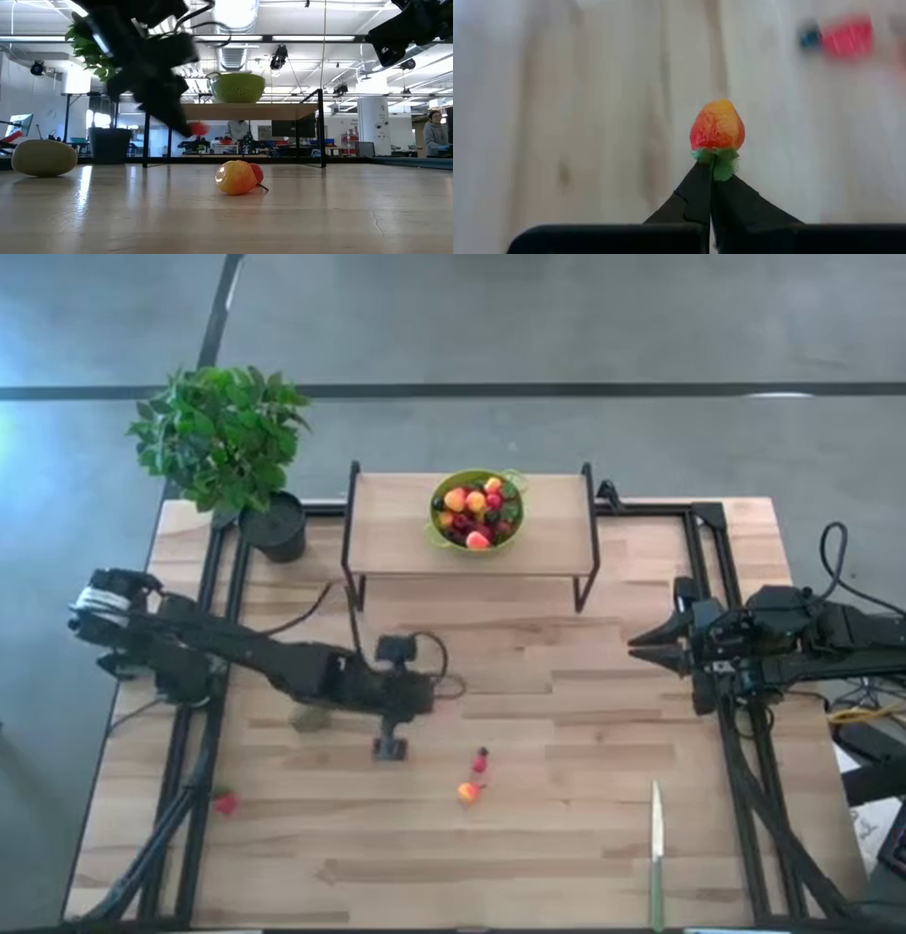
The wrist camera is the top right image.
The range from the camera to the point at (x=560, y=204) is 177 mm.
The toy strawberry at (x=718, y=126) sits 91 mm from the camera.
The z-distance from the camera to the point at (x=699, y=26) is 188 mm.
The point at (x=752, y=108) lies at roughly 163 mm from the camera.
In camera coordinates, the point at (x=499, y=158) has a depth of 200 mm.
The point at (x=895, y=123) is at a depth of 140 mm.
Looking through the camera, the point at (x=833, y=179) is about 141 mm away.
